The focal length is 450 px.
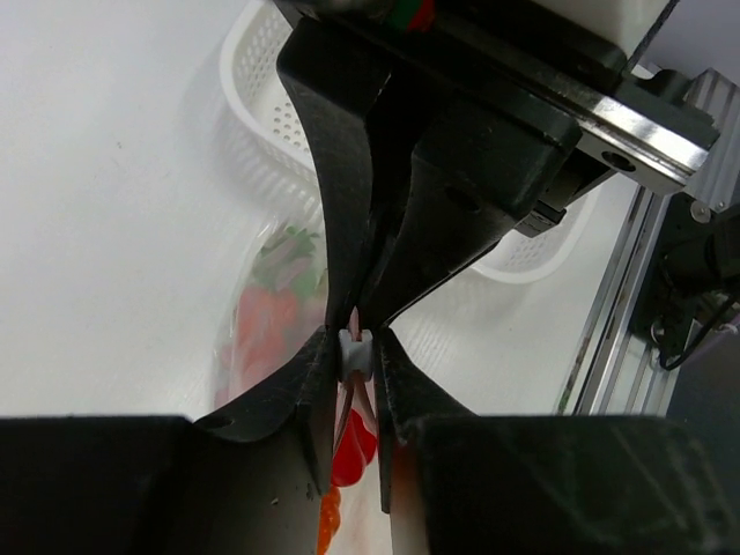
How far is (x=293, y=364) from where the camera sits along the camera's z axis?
105mm

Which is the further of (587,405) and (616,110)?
(587,405)

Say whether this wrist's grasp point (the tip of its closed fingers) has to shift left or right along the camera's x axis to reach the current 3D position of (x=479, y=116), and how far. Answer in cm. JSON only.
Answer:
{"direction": "right", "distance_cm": 2.3}

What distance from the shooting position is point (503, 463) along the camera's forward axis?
0.106 feet

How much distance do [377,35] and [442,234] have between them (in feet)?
0.140

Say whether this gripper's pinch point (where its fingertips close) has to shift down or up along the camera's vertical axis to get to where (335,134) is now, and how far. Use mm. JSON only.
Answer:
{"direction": "up", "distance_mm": 46}

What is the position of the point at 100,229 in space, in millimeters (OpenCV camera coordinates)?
(-244, -49, 400)

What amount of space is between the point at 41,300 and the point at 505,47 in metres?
0.435

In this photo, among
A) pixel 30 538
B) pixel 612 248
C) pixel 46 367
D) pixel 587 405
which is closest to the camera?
pixel 30 538

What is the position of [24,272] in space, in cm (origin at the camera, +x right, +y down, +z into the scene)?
(-29.6, -1.0, 37.9)

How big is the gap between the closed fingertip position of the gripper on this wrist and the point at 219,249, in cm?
30.9

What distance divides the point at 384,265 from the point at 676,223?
22.21 inches

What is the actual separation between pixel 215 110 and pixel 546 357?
1.390ft

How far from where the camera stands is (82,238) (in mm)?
395

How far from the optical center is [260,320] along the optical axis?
410 mm

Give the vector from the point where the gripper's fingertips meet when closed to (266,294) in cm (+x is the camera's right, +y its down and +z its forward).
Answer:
(-9.2, -0.7, 26.7)

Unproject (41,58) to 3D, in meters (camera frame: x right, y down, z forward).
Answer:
(-0.308, -0.209, 0.415)

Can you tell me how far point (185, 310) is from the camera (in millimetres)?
405

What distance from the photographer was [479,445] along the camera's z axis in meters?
0.033

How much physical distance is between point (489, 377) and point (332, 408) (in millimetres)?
372

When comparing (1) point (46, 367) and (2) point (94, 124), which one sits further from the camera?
(2) point (94, 124)

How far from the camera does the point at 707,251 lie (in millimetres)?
466

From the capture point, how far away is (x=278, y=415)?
0.250 ft

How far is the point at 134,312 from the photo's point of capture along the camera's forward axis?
0.394 meters

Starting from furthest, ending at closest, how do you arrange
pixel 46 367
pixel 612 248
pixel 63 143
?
1. pixel 612 248
2. pixel 63 143
3. pixel 46 367

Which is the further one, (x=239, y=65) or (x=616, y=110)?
(x=239, y=65)

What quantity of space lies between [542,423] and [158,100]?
0.493 metres
